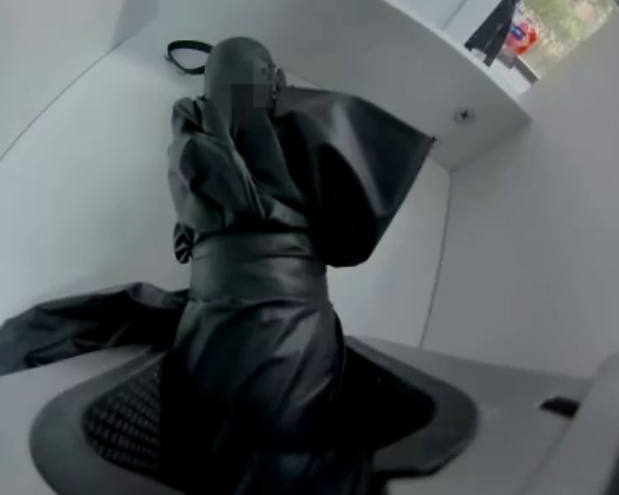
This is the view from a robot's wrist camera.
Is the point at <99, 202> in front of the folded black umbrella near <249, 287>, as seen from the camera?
no
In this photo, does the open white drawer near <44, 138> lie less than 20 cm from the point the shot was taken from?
yes
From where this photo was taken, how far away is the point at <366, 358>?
7.9 cm
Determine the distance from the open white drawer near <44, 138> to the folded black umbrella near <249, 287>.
16.5 cm
